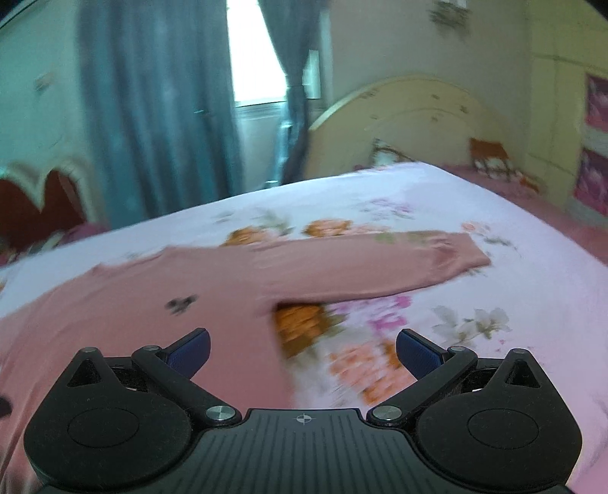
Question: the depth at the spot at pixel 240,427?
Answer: 5.1 centimetres

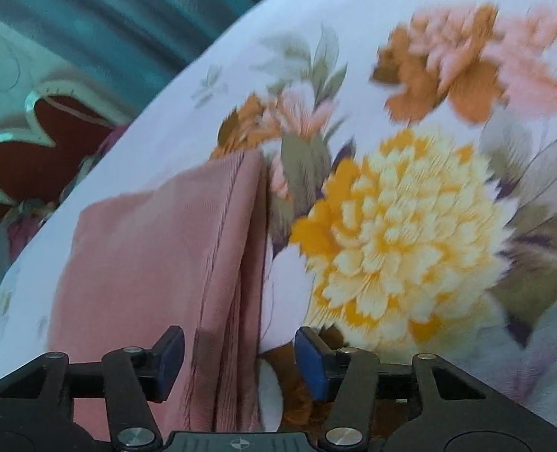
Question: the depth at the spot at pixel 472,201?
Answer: 13.7 centimetres

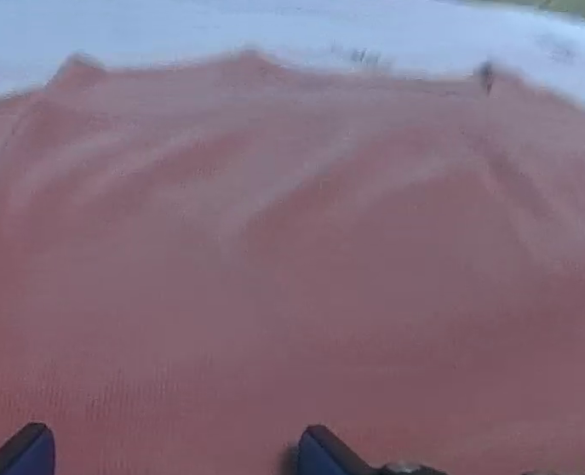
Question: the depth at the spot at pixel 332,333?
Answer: 17.8 centimetres

